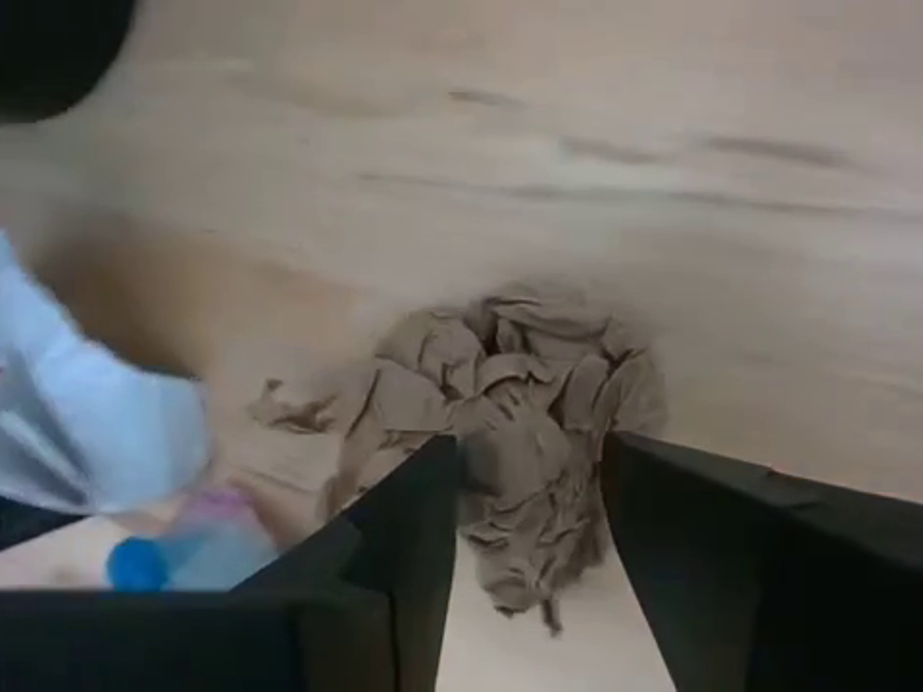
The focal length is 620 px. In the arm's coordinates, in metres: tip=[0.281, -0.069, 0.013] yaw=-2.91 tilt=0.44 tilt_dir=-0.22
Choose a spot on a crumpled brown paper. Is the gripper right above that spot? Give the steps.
Crumpled brown paper: at (506, 433)
Spot straight below the gripper: (536, 449)
Gap right in the picture ≈ -0.006 m
Gap up in the picture ≈ 0.002 m
Picture right, in the arm's axes = (cos(yaw), sin(yaw)) = (cos(-2.91), sin(-2.91)) = (-0.973, -0.230)
Picture up, in the arm's axes = (-sin(yaw), cos(yaw)) = (0.230, -0.973)
Move = gap right × picture right + gap up × picture up = -0.006 × (-0.973, -0.230) + 0.002 × (0.230, -0.973) = (0.006, -0.001) m
Goal = tip + move = (0.281, -0.069) + (0.006, -0.001) = (0.287, -0.070) m
Length of the move = √(0.006² + (-0.001)²) = 0.006 m
Lined up (within 0.02 m)? 0.006 < 0.02, so yes
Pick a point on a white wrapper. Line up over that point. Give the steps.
White wrapper: at (35, 416)
Spot straight below the gripper: (536, 449)
Gap right in the picture ≈ -0.116 m
Gap up in the picture ≈ -0.003 m
Picture right, in the arm's axes = (cos(yaw), sin(yaw)) = (cos(-2.91), sin(-2.91)) = (-0.973, -0.230)
Picture up, in the arm's axes = (-sin(yaw), cos(yaw)) = (0.230, -0.973)
Move = gap right × picture right + gap up × picture up = -0.116 × (-0.973, -0.230) + (-0.003) × (0.230, -0.973) = (0.112, 0.030) m
Goal = tip + move = (0.281, -0.069) + (0.112, 0.030) = (0.393, -0.039) m
Length of the move = √(0.112² + 0.030²) = 0.116 m
Lined up already (within 0.02 m)? 0.116 ≥ 0.02, so no
